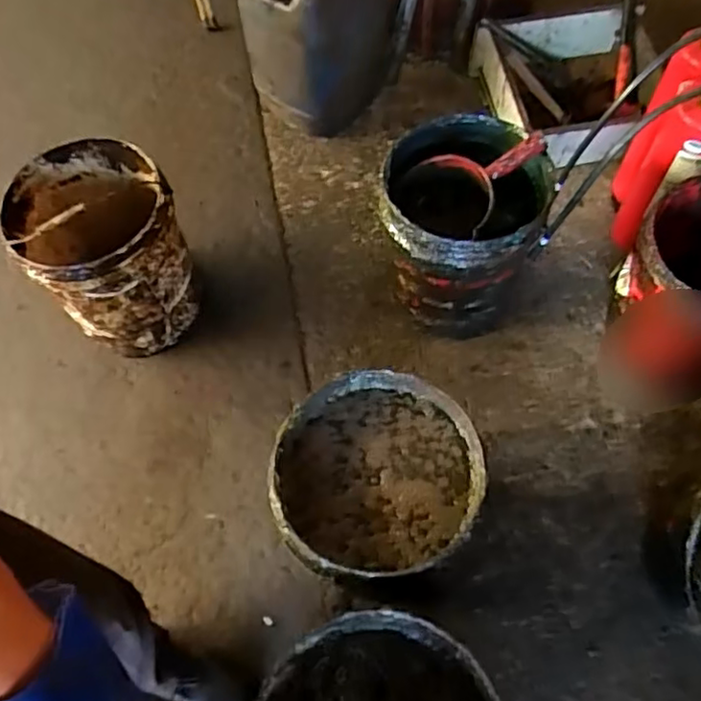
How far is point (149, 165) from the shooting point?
4.293 ft

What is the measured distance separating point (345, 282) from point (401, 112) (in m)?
0.60

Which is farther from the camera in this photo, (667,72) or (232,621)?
(667,72)

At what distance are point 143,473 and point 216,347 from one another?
32.9cm

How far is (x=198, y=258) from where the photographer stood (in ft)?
5.46

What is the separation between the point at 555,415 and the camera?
4.471 ft

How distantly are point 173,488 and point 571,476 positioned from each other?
80.4 cm

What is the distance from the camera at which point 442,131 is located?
1.25m

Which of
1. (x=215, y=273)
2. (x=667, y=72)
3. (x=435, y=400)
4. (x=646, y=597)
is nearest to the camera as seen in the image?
(x=435, y=400)

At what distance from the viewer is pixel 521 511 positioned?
1269 mm

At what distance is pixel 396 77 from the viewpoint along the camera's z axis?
6.158ft

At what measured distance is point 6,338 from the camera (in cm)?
155.1

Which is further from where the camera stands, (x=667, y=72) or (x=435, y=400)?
(x=667, y=72)

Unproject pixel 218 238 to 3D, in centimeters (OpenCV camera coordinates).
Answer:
(-33.8, -28.7, 166.0)

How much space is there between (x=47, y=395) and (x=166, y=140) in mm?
759

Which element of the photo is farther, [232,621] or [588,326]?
[588,326]

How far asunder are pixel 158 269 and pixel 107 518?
50.6 cm

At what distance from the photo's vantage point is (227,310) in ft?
5.51

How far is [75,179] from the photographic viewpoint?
1.38m

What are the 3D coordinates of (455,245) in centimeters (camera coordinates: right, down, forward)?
(17.9, -17.9, 111.3)

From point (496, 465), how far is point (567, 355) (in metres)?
0.31

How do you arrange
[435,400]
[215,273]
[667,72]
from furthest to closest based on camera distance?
[215,273] → [667,72] → [435,400]

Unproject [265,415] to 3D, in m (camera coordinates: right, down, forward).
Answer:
(-0.182, 0.139, 1.385)
